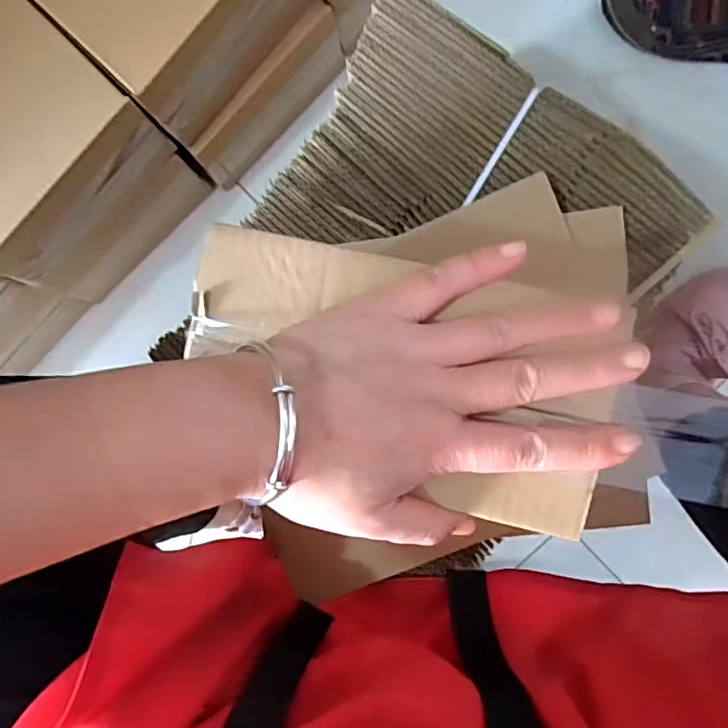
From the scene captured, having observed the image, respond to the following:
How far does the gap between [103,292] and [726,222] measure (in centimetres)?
72.3

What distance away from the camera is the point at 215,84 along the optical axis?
616 mm

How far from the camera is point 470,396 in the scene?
0.252 m

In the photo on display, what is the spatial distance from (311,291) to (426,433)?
0.087 metres

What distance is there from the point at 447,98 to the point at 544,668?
1.373 feet

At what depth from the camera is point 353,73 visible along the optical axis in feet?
1.622

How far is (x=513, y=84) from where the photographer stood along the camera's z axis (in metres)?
0.475

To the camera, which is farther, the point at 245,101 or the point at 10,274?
the point at 245,101

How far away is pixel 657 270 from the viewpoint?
0.455 meters

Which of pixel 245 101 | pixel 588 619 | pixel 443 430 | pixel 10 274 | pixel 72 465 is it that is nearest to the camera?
pixel 72 465

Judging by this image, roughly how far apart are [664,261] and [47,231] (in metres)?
0.534

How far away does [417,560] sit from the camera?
460mm

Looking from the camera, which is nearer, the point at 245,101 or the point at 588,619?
the point at 588,619

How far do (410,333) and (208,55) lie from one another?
44.8 centimetres

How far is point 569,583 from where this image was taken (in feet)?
1.474

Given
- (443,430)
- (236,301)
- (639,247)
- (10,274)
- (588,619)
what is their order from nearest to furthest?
1. (443,430)
2. (236,301)
3. (588,619)
4. (639,247)
5. (10,274)

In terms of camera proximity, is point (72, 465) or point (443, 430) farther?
point (443, 430)

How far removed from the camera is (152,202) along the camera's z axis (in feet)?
2.270

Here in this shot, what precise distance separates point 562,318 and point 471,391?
4.9 cm

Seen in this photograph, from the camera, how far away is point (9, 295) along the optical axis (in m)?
0.604

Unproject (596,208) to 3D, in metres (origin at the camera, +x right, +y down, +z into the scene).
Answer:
(0.172, -0.111, 0.456)

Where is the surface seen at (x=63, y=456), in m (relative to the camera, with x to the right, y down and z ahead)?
(-0.098, 0.032, 0.196)

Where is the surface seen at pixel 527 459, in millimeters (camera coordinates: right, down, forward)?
(70, 42, 250)
